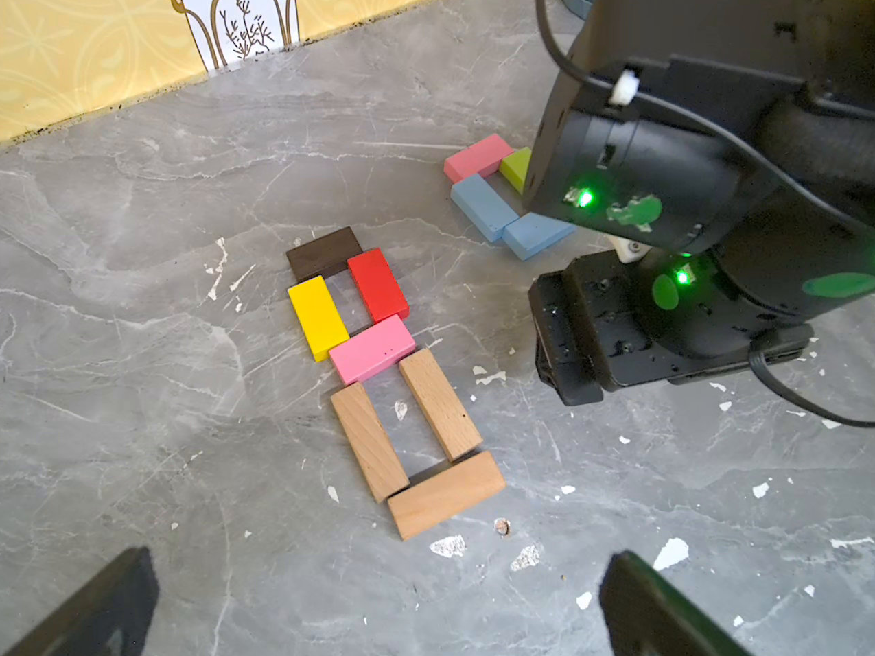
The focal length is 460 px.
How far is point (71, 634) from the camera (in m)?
0.07
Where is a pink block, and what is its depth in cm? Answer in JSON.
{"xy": [381, 343], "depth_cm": 34.3}
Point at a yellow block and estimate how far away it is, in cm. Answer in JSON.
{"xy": [313, 303], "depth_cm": 36.2}
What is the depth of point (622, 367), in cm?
21.7
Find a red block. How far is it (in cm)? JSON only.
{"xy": [381, 295], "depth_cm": 36.3}
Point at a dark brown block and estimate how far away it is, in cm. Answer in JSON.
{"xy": [322, 257], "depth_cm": 38.3}
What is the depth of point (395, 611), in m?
0.28
